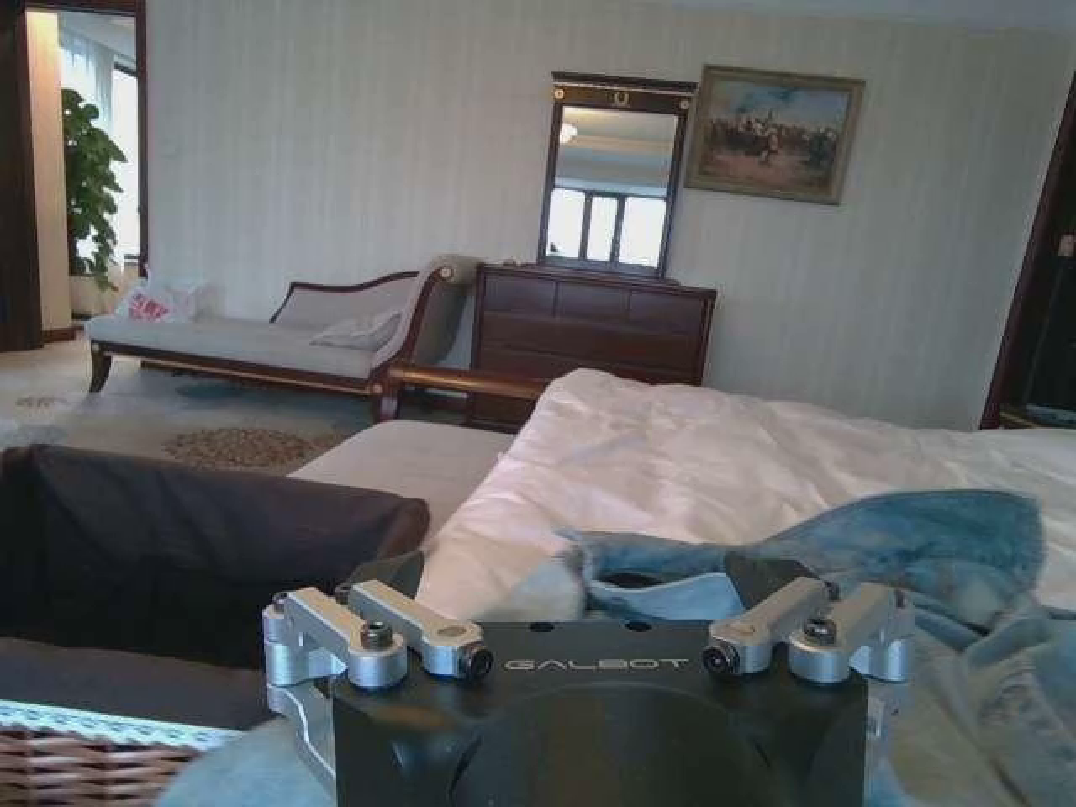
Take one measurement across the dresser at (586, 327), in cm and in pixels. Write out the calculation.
Physical size ~ 114.2 cm
Opposite edges: (474, 314), (706, 342)
Size in the image = sqrt((706 - 474)**2 + (342 - 314)**2) = 234 px
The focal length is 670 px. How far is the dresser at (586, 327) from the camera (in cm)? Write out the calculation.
Distance from the camera = focal length * physical size / size in the image = 670 * 114.2 / 234 = 327.0 cm
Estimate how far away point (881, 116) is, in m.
3.363
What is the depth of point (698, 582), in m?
0.450
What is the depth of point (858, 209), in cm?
346.0
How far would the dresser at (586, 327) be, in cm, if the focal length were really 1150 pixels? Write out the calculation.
Distance from the camera = focal length * physical size / size in the image = 1150 * 114.2 / 234 = 561.2 cm
